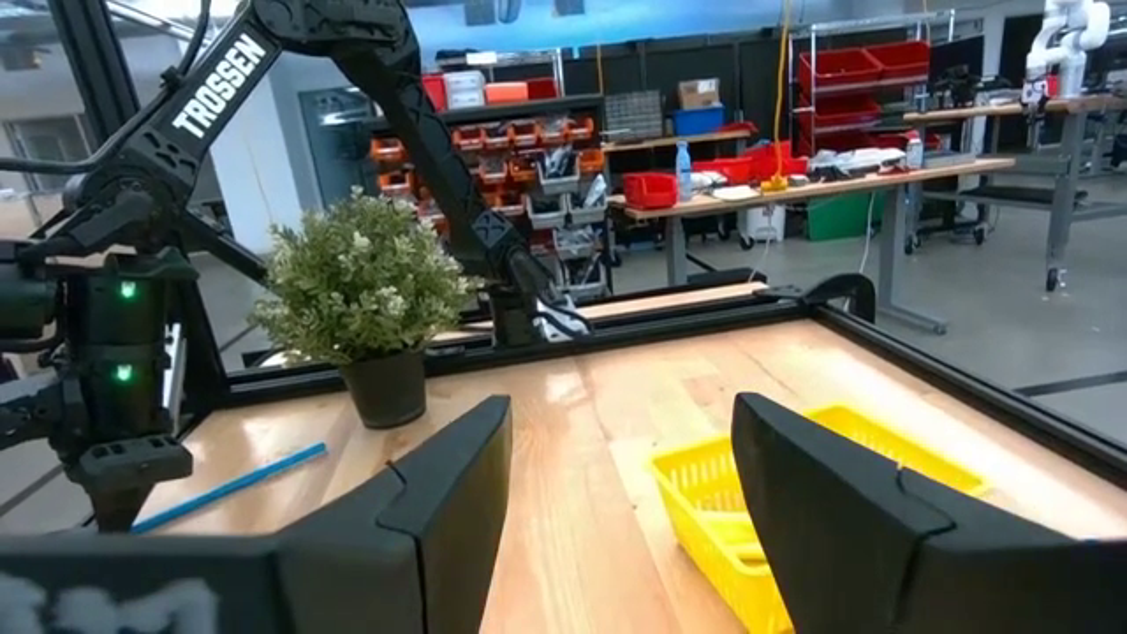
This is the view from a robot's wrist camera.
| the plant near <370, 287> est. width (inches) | 7 |
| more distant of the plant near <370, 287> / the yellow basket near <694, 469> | plant |
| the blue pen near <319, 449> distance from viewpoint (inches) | 21 |
